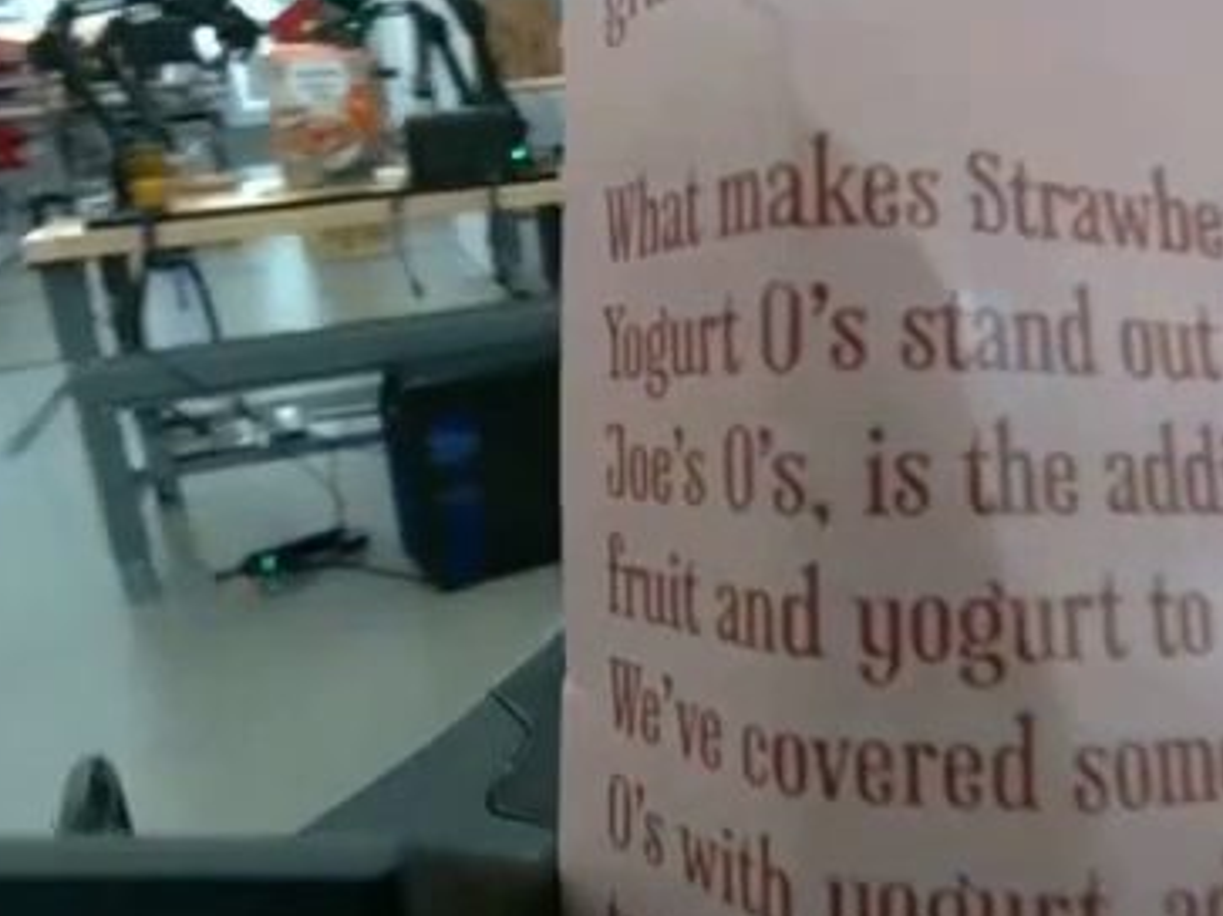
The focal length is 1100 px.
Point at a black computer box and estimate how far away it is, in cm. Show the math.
Position in the image: (473, 405)
Endpoints: (464, 358), (499, 574)
Size in pixels = sqrt((499 - 464)**2 + (574 - 358)**2) = 219 px
Actual size ~ 48.8 cm
Distance from the camera = focal length * actual size / size in pixels = 1100 * 48.8 / 219 = 245.1 cm
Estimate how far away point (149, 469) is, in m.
2.710
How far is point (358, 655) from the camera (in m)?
2.167
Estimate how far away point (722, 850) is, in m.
0.046
